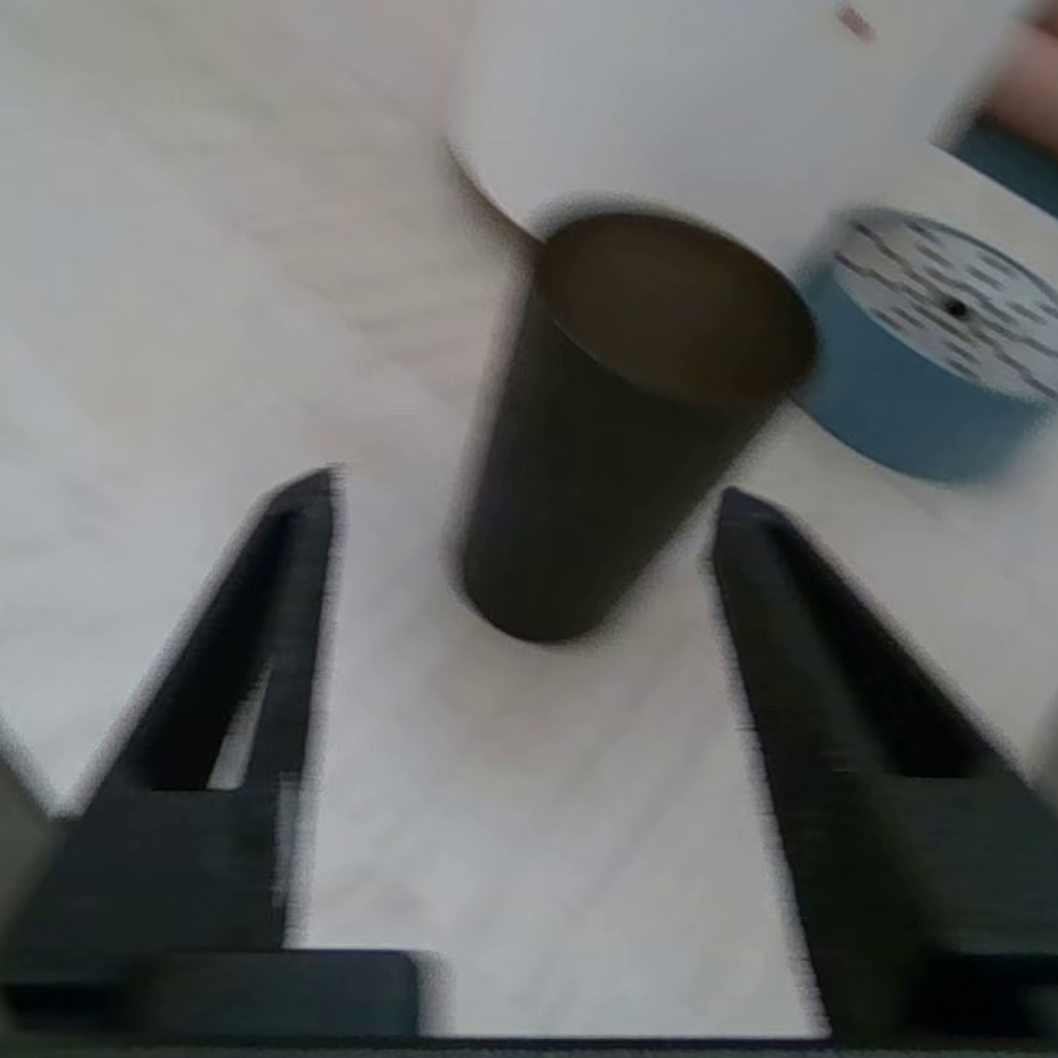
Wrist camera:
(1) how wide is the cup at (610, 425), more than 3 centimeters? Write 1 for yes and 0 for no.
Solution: 1
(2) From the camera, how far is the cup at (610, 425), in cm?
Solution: About 23.0 centimeters.
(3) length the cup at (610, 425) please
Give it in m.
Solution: About 0.128 meters.
